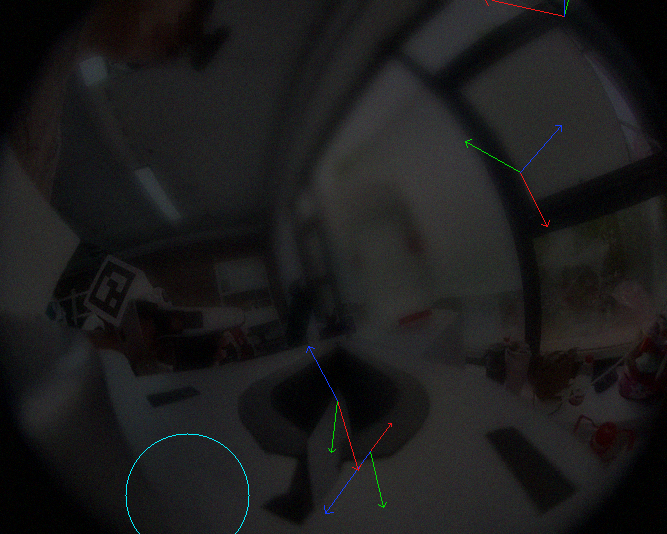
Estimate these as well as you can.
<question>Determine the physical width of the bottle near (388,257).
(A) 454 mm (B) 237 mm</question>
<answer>(B)</answer>
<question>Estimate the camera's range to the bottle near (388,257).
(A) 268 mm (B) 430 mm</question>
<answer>(B)</answer>
